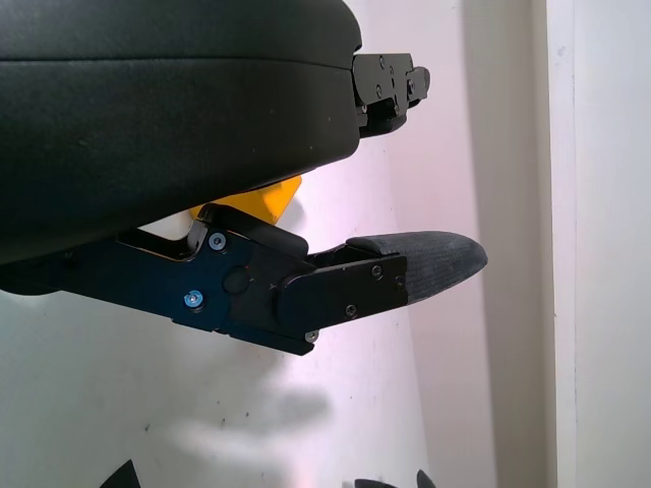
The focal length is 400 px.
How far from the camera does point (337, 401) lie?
36.0 cm

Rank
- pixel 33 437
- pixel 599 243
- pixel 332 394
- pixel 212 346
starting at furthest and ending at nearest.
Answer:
pixel 599 243 → pixel 332 394 → pixel 212 346 → pixel 33 437

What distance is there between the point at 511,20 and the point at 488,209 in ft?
0.715

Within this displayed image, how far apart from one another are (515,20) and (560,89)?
99 millimetres

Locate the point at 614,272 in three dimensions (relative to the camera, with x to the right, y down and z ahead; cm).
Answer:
(34.7, 3.9, 47.3)

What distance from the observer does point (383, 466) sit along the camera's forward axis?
458 mm

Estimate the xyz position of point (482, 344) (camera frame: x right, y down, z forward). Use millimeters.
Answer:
(221, 146, 556)

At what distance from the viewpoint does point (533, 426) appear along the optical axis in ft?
1.845

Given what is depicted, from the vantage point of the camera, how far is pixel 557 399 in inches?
19.47

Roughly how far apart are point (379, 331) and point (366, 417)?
0.324ft

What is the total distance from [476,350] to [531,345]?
0.071 metres

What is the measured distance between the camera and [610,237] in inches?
18.27

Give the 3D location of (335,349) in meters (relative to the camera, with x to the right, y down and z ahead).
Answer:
(0.010, 0.100, 0.366)

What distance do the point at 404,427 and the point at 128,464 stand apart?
1.474 ft

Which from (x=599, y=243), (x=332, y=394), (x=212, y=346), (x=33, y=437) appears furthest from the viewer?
(x=599, y=243)

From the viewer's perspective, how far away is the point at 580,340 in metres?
0.506

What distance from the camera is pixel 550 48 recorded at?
410mm

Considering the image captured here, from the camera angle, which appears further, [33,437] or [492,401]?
[492,401]

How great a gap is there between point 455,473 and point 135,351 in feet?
2.056

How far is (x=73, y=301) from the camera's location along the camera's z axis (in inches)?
5.97

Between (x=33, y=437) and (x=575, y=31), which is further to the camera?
(x=575, y=31)

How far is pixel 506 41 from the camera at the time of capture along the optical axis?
1.486 feet

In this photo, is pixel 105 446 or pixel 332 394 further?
pixel 332 394
